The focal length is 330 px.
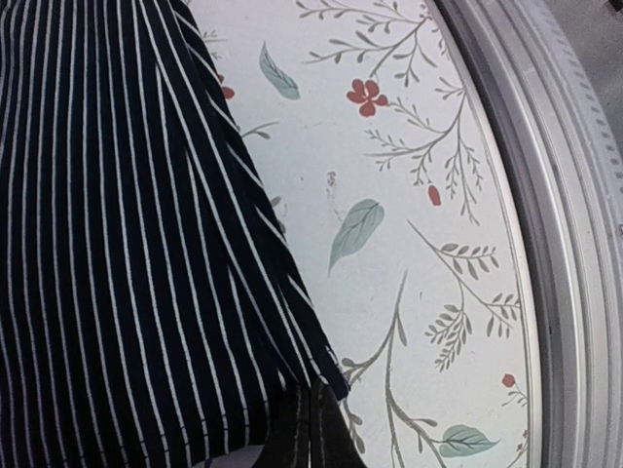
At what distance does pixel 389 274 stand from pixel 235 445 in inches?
3.04

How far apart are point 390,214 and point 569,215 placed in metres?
0.12

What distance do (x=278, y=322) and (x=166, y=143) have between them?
0.07m

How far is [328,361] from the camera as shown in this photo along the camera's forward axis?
0.10m

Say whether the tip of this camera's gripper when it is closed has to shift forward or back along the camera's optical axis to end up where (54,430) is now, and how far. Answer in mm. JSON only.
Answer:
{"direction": "back", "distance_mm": 24}

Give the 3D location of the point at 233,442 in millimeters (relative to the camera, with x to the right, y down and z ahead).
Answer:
(-23, 65, 85)

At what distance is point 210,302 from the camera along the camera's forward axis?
9.2cm

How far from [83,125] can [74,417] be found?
9.4cm

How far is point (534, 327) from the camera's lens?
0.13m

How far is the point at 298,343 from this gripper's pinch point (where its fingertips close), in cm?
1.8

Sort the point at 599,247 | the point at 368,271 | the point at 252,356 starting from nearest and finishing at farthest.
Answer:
the point at 252,356
the point at 368,271
the point at 599,247

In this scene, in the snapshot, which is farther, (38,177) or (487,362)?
(487,362)

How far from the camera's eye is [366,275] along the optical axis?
11.2 centimetres

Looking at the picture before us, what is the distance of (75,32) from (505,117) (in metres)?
0.21

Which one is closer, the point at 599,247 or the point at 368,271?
the point at 368,271

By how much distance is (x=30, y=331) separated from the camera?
0.243 feet

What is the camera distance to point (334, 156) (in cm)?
12.0

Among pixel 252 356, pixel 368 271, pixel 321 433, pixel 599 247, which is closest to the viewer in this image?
pixel 321 433

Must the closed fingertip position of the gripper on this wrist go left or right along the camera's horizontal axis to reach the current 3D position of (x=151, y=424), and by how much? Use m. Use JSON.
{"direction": "left", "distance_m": 0.047}

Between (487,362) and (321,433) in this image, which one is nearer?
(321,433)

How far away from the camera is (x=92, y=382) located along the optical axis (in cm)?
7.7

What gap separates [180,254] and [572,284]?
18.4cm

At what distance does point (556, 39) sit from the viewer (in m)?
0.19

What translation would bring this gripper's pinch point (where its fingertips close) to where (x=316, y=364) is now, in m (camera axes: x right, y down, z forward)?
(0.002, -0.011, 0.002)

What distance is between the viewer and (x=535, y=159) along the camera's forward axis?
14.7 cm

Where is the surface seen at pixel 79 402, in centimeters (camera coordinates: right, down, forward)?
(-6.9, 5.2, 7.4)

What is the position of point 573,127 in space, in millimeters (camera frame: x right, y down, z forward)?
(177, -68, 165)
